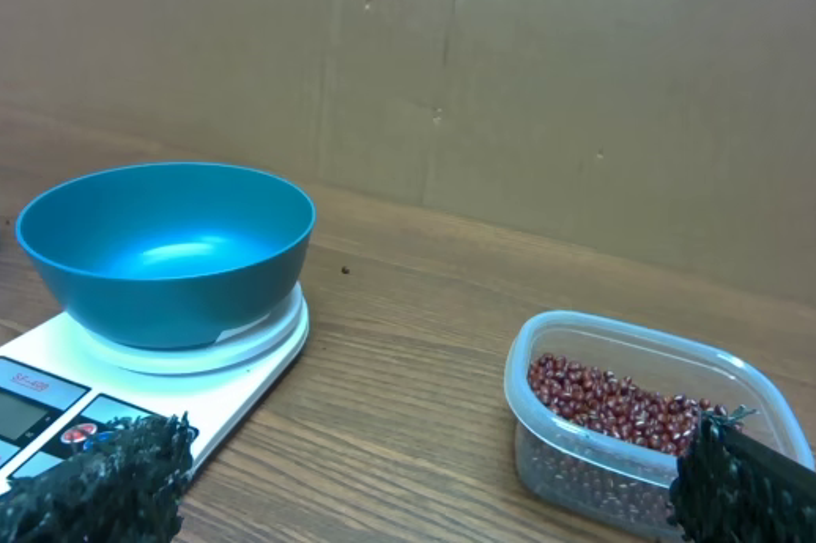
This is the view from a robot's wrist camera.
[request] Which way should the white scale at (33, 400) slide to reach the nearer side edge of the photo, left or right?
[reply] left
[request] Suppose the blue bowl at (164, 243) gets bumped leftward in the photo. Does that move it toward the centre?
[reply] no
